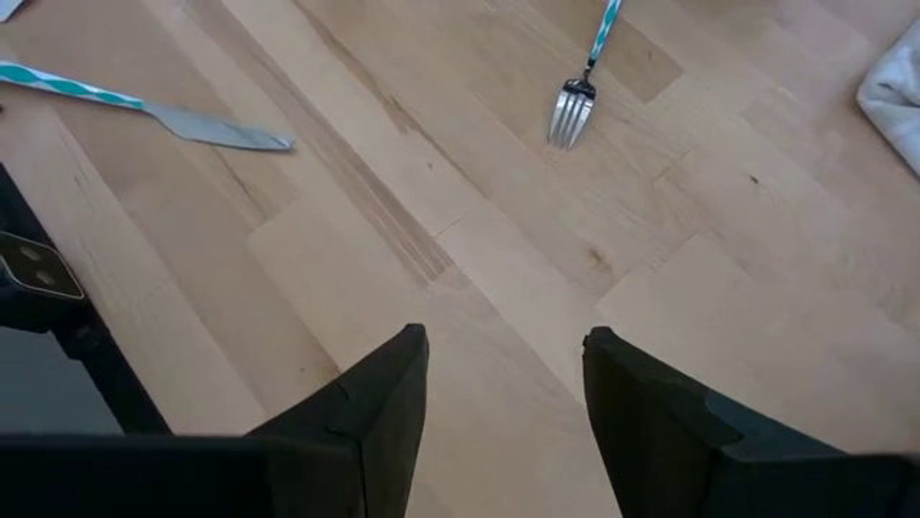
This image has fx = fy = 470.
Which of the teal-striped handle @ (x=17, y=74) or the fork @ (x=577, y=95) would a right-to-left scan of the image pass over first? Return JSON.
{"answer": "the fork"}

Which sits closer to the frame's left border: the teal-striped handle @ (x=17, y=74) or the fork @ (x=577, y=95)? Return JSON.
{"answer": "the teal-striped handle"}

